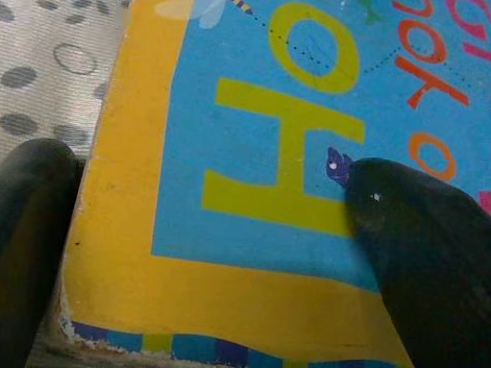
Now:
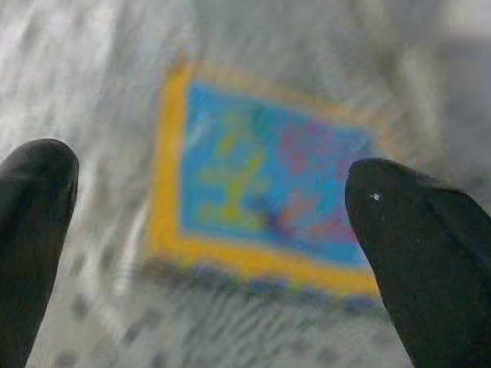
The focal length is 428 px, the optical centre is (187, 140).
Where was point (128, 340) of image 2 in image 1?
out of view
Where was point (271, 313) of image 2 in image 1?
out of view
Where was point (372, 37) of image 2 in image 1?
out of view
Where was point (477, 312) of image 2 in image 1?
on the gripper
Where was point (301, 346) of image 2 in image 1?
out of view
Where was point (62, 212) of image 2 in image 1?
on the gripper
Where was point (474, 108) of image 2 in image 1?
out of view
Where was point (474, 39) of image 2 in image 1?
out of view
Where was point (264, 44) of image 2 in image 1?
out of view
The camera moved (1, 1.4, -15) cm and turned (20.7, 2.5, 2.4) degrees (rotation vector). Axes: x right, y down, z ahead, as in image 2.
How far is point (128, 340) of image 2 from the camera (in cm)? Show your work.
Match in image 1: out of view, so can't triangulate
Estimated depth ≈ 18.6 cm
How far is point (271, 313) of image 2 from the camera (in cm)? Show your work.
Match in image 1: out of view, so can't triangulate
Estimated depth ≈ 21.4 cm
